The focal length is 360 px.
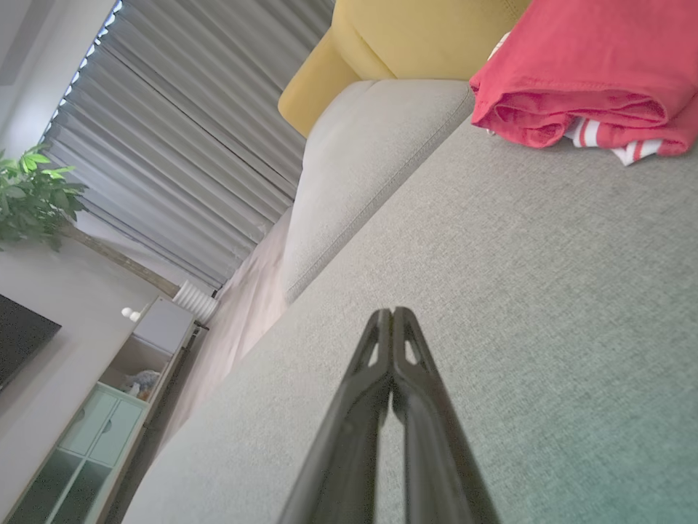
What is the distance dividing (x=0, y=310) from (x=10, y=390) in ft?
1.857

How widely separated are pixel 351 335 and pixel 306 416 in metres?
0.067

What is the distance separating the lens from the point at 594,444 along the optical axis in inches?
4.46

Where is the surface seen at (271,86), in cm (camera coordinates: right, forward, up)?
(-67.9, 339.4, 155.3)

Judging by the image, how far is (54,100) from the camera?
3.368 meters

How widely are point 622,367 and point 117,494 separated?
103.79 inches

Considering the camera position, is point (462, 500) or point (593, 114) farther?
point (593, 114)

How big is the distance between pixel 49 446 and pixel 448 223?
273.4 cm

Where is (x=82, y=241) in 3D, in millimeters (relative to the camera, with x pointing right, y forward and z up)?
(-2192, 3170, 158)

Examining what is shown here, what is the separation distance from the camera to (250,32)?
3.214 m

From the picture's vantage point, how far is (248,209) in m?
3.850

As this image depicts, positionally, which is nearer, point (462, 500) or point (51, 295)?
point (462, 500)

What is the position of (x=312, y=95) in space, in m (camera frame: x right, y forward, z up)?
(-0.259, 2.737, 1.203)

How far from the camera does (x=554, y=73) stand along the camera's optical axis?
19.7 centimetres

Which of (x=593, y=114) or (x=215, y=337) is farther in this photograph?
(x=215, y=337)

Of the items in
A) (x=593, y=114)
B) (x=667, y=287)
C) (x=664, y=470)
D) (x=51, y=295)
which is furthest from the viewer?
(x=51, y=295)

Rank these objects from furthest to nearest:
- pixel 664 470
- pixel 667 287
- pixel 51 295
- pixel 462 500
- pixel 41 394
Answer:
pixel 51 295
pixel 41 394
pixel 667 287
pixel 664 470
pixel 462 500

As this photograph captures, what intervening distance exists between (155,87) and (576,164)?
12.856 feet

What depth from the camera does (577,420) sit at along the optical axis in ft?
0.399

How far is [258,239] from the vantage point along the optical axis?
398.5 centimetres

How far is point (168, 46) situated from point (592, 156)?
12.675ft

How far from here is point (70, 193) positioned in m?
2.951

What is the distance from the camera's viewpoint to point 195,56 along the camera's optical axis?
327.3 centimetres
